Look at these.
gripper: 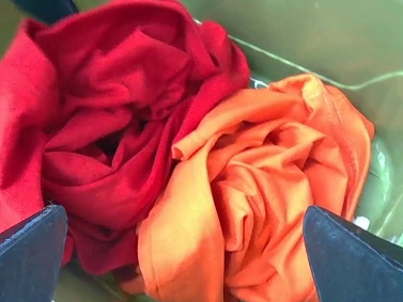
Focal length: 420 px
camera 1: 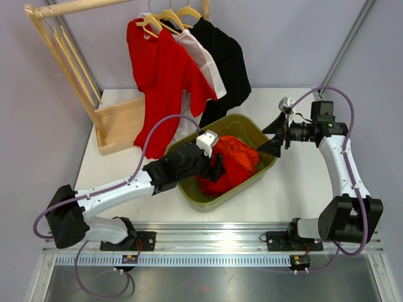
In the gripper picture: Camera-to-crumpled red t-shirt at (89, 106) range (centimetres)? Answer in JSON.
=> {"value_cm": 26.7}
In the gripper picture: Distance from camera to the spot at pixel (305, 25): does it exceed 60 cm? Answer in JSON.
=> {"value": false}
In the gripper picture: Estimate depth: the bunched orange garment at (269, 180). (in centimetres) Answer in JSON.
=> {"value_cm": 29.5}
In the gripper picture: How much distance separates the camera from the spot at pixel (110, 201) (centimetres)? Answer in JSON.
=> {"value_cm": 26.3}
